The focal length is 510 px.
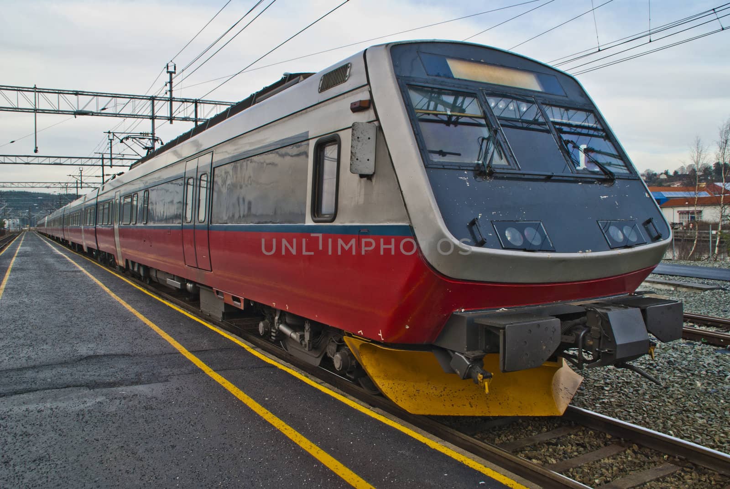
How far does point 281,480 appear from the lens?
3471mm

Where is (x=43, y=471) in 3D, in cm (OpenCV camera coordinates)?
(-226, 160, 358)

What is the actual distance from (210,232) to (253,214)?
1.69 meters

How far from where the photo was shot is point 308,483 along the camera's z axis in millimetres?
3428

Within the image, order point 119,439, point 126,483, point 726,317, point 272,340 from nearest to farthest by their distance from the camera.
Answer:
point 126,483, point 119,439, point 272,340, point 726,317

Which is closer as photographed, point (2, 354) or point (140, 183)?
point (2, 354)

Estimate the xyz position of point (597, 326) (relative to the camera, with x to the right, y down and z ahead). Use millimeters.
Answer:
(1689, 596, 3695)

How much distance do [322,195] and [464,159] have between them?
1423 mm

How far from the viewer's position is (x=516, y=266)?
3607mm

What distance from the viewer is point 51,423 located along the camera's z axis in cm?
438

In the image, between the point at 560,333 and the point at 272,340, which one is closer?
the point at 560,333

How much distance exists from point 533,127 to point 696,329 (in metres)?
5.60

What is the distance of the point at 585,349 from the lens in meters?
3.90

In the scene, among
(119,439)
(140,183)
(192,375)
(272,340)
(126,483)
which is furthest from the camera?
(140,183)

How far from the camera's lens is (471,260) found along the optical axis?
135 inches

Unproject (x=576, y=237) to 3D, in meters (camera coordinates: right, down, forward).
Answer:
(1.65, -0.06, 3.96)

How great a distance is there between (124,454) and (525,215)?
351 centimetres

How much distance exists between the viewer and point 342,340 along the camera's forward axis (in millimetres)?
4930

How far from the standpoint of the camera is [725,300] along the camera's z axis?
11398 millimetres

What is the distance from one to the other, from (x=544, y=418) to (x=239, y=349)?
3965mm

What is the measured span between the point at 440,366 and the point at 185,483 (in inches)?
83.6

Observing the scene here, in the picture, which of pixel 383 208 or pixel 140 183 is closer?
pixel 383 208

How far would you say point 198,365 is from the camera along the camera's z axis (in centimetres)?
607
